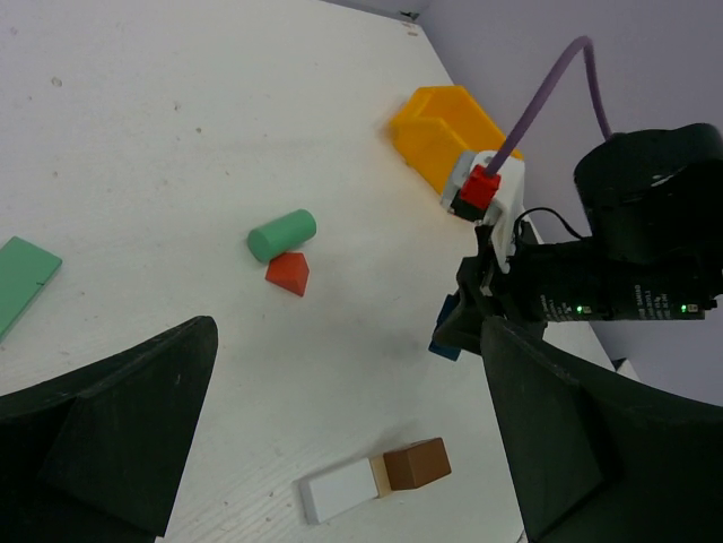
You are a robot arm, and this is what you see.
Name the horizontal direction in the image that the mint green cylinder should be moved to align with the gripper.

Right

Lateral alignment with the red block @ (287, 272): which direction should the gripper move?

Left

